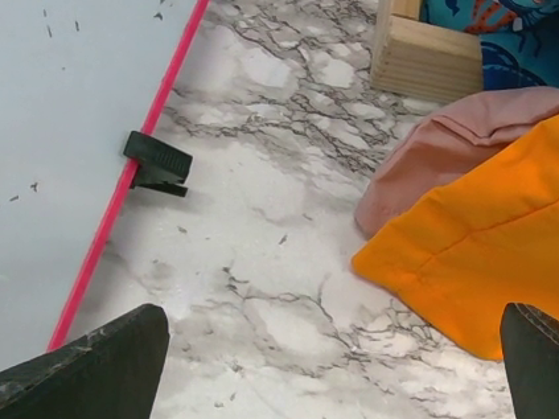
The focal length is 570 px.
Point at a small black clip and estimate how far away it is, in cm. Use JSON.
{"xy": [163, 161], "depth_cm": 27.5}
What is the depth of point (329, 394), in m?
0.31
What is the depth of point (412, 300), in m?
0.32
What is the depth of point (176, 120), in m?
0.33
